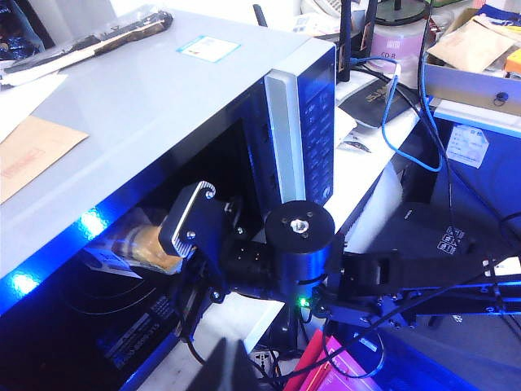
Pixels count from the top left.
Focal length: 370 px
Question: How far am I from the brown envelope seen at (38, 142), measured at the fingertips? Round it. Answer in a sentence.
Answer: It's 0.31 meters.

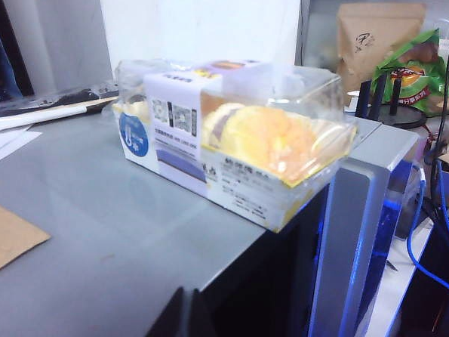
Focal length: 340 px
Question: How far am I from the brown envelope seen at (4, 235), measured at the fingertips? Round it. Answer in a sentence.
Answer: It's 0.12 meters.

